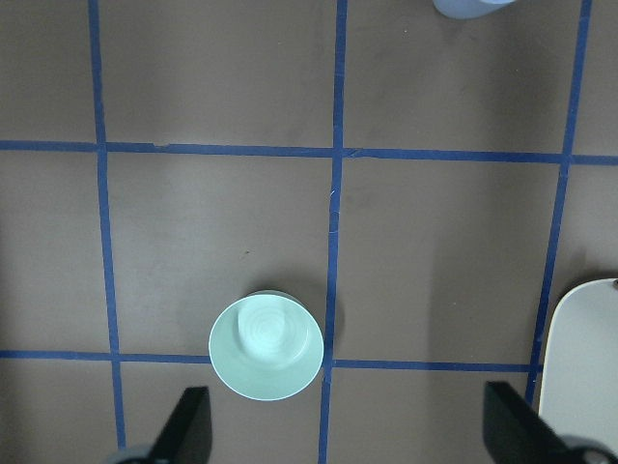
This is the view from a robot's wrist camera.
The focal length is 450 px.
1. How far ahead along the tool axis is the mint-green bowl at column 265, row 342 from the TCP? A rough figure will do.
14 inches
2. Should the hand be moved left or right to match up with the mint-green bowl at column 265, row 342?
left
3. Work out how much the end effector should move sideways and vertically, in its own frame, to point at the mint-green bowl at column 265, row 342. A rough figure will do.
left 3 inches / down 4 inches
